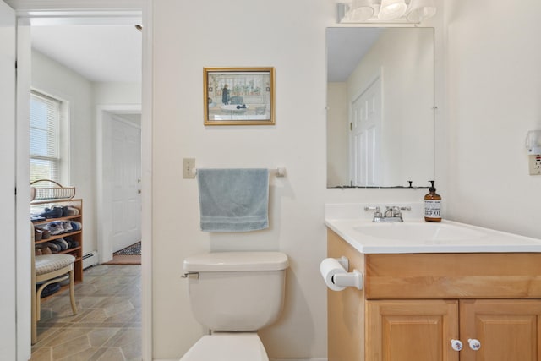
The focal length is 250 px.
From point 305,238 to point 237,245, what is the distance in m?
0.38

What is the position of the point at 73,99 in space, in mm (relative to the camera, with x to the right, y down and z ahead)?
(-2322, -955, 2945)

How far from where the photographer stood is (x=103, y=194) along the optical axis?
323 centimetres

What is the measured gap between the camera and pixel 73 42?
2.36 m

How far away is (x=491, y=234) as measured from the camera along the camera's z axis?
0.98 meters

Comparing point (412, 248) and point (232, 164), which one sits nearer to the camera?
point (412, 248)

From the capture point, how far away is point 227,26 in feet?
4.61

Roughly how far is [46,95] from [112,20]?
192 centimetres

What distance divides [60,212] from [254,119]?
93.3 inches

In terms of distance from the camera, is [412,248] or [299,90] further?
[299,90]

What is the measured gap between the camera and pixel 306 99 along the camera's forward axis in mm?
1417

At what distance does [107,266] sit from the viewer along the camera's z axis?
3.10 metres

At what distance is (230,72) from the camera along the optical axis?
1410 mm

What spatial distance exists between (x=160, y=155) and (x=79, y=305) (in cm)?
175

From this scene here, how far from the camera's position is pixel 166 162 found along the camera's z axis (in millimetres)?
1414

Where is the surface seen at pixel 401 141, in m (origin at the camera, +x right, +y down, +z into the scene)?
(0.75, -0.22, 1.43)

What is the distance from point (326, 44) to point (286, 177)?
778 millimetres

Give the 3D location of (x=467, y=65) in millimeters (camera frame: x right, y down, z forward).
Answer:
(985, -576, 1255)

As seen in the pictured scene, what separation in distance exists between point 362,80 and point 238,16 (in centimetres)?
78

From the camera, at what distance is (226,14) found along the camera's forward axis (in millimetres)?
1406
